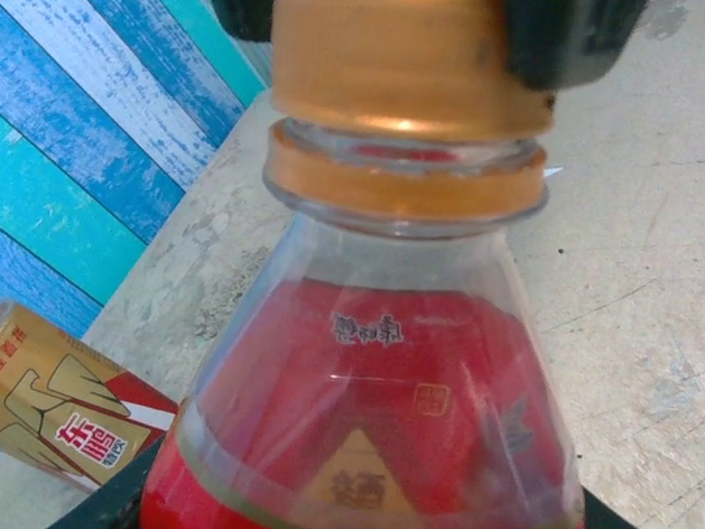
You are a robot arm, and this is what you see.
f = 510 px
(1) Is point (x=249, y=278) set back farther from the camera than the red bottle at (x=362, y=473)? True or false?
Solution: true
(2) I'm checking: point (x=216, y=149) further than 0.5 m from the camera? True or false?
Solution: true
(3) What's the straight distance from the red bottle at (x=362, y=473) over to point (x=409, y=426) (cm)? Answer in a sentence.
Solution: In the real scene, the red bottle at (x=362, y=473) and point (x=409, y=426) are separated by 0.7 cm, point to point.
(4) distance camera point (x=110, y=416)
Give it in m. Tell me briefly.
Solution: From the lens, point (x=110, y=416) is about 0.279 m away.
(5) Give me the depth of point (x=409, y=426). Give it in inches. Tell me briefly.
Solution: The depth of point (x=409, y=426) is 2.1 in.
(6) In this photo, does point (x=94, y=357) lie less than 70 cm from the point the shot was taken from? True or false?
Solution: true
